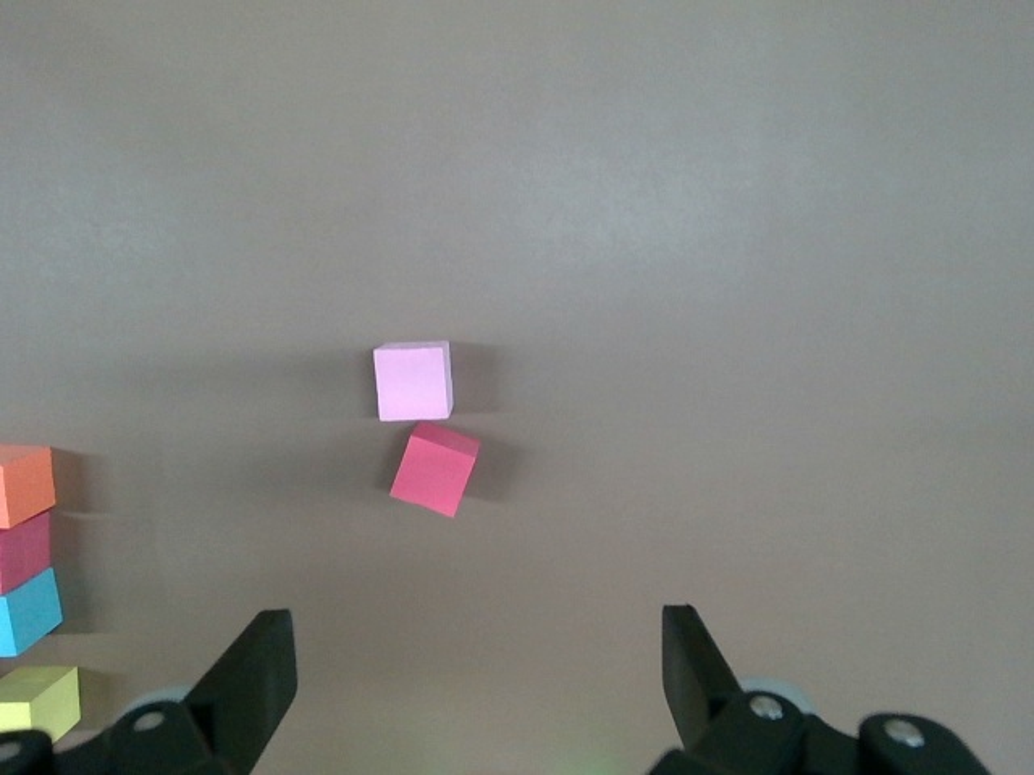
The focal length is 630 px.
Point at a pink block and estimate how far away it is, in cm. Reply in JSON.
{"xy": [440, 456], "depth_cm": 54.4}
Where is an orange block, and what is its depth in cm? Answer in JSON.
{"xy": [26, 467], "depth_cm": 57.2}
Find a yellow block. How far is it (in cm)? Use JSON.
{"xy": [37, 695], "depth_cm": 59.8}
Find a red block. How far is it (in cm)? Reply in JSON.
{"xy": [26, 541], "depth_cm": 58.6}
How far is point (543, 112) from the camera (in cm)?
54.3
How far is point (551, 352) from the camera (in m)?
0.584
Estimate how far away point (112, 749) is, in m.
0.097
